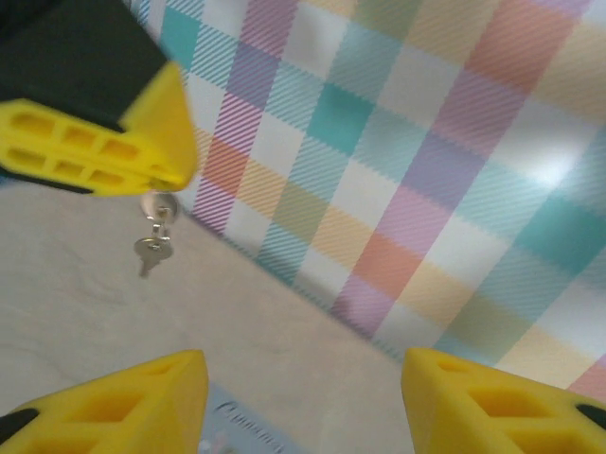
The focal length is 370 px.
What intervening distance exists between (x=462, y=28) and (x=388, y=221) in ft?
0.918

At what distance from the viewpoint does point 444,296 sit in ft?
1.895

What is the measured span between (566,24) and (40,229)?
760 millimetres

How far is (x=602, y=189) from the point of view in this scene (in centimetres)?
45.1

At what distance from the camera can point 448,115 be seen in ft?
1.665

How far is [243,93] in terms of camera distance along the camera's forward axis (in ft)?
2.119

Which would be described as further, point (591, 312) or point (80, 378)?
point (591, 312)

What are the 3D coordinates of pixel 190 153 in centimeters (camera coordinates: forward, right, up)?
(13.7, -4.0, 2.7)

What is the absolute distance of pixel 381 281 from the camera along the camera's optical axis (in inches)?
24.44

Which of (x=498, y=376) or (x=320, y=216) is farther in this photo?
(x=320, y=216)

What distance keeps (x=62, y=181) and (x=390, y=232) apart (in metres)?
0.516

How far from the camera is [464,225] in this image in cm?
53.7

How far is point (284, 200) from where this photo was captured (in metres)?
0.666

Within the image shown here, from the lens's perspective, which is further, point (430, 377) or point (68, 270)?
point (68, 270)

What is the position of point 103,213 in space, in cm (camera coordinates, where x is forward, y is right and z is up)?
(65.8, -34.7, 2.7)

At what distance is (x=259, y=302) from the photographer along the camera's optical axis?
0.613 m

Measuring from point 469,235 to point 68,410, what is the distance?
0.554m

